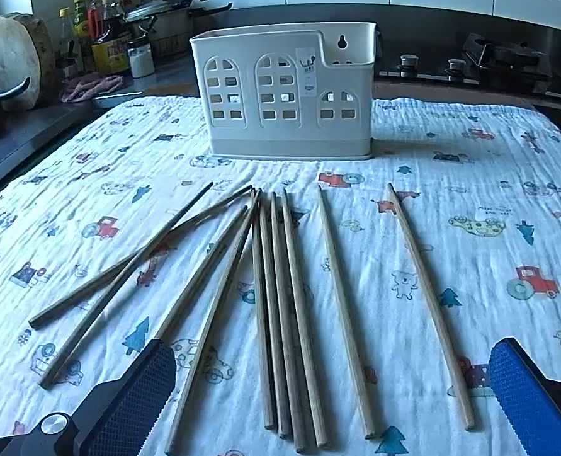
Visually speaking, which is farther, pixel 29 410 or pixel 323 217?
pixel 323 217

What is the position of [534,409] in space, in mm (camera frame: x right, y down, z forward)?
(60, 44, 71)

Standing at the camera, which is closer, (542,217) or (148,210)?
(542,217)

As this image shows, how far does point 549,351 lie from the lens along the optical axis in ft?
0.631

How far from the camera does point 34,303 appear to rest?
279 millimetres

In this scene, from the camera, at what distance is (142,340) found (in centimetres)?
24.4

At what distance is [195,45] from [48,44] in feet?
2.373

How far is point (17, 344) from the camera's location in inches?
9.62

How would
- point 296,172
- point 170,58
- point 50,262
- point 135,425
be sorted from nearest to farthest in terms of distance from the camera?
point 135,425 < point 50,262 < point 296,172 < point 170,58

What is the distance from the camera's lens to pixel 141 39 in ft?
2.976

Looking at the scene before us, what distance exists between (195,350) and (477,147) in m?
0.395

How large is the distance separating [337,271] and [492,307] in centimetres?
11.2

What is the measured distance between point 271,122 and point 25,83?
2.410 ft

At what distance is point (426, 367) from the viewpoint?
0.669 ft

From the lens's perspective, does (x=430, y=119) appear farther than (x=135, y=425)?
Yes

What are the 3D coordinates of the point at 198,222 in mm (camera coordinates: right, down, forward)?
(-74, -5, 346)

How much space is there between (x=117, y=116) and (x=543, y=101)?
2.754 ft

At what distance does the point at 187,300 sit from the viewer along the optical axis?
266mm

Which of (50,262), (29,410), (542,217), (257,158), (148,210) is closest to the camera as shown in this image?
(29,410)

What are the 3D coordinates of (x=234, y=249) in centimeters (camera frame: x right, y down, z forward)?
(-3.5, 1.6, 29.5)

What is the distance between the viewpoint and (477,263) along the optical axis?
0.266 meters

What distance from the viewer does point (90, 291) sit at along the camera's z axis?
287mm

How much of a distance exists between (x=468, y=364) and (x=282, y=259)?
152mm
